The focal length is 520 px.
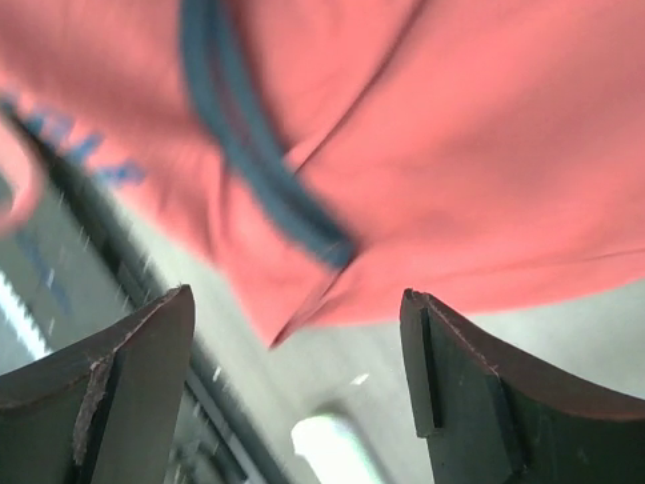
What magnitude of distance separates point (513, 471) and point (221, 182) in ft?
0.897

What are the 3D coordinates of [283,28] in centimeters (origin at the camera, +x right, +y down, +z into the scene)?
(-2.2, -12.0, 29.1)

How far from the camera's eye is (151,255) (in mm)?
376

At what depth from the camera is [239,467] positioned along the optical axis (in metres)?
0.409

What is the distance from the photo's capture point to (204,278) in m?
0.363

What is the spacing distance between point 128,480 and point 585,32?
256 mm

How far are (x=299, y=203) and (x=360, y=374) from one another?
11.9 centimetres

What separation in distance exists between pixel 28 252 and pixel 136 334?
373 millimetres

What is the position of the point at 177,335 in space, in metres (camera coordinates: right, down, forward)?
(-0.037, 0.024, 0.134)

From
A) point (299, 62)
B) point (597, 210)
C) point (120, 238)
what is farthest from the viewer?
point (120, 238)

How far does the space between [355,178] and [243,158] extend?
0.219ft

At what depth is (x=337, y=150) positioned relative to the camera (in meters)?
0.303

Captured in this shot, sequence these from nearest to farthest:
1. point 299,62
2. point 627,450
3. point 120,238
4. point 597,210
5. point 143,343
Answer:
point 627,450, point 143,343, point 597,210, point 299,62, point 120,238

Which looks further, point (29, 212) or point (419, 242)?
point (29, 212)

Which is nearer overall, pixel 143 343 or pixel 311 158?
pixel 143 343

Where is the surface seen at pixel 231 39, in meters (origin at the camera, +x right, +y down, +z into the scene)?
(-0.052, -0.116, 0.296)

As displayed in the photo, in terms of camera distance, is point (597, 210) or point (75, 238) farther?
point (75, 238)

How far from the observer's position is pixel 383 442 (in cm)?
34.8

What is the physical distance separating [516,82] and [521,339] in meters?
0.139

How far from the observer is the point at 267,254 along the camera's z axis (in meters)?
0.324

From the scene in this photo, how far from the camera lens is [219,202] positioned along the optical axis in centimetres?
32.9

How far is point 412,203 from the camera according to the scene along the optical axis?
0.962 feet

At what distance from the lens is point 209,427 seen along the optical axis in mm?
408
